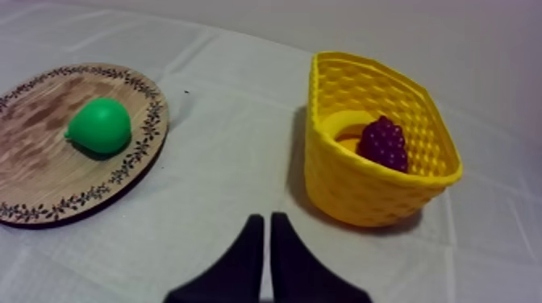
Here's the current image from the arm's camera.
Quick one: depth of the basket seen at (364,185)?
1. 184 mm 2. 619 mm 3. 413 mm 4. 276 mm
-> 4
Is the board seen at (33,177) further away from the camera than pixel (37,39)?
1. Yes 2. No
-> 2
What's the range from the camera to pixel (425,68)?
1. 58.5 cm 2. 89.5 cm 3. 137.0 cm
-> 1
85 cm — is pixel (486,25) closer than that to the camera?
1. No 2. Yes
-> 2
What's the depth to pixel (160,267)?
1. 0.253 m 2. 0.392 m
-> 1
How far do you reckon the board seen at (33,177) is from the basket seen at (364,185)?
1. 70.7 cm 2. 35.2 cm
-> 2
